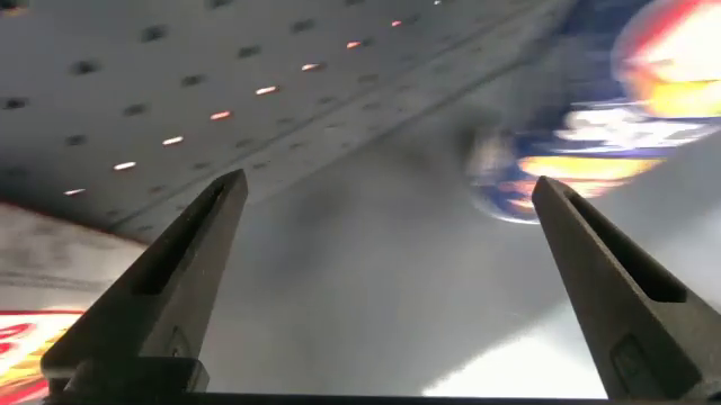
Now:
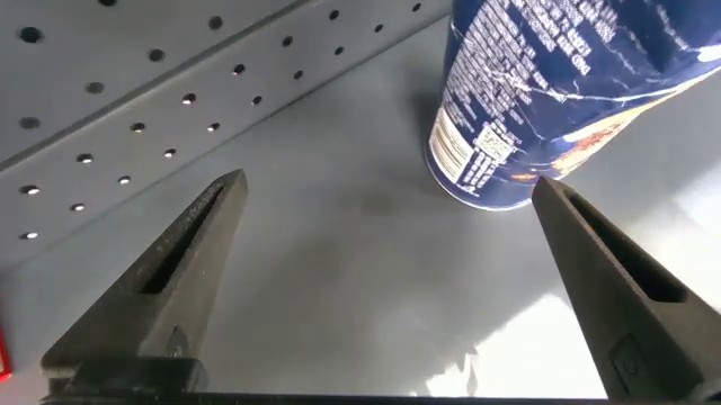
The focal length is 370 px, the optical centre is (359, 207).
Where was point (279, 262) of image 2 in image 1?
[384, 252]
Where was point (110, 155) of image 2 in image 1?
[271, 165]
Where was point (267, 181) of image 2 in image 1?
[374, 190]
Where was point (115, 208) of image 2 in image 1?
[257, 203]
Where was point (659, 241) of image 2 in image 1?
[686, 256]
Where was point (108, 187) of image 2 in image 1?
[260, 187]
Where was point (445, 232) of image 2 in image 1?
[512, 238]
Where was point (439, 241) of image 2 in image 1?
[507, 244]
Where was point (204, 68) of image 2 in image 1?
[347, 107]
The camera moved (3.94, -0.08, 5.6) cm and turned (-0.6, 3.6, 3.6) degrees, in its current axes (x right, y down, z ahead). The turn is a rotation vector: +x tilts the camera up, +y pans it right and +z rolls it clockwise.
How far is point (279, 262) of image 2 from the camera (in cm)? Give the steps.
In image 1: (384, 252)
Lens distortion: small
Corrected for the turn = (384, 252) rotated by (0.6, -3.6, -3.6) degrees = (363, 247)
Shift in x = 363 - 279 = 84 px
Pixels from centre = 363 - 359 = 4 px
Depth = (focal length * move right - pixels from centre * move ahead) / shift = (370 * 3.94 - 4 * 5.6) / 84 = (1457.8 - 22.4) / 84 = 1435.4 / 84 = 17.1 cm
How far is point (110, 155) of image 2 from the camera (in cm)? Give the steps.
In image 1: (271, 165)
Lens distortion: small
Corrected for the turn = (271, 165) rotated by (0.6, -3.6, -3.6) degrees = (243, 167)
Shift in x = 243 - 110 = 133 px
Pixels from centre = 243 - 359 = -116 px
Depth = (focal length * move right - pixels from centre * move ahead) / shift = (370 * 3.94 - (-116) * 5.6) / 133 = (1457.8 - (-649.6)) / 133 = 2107.4 / 133 = 15.8 cm
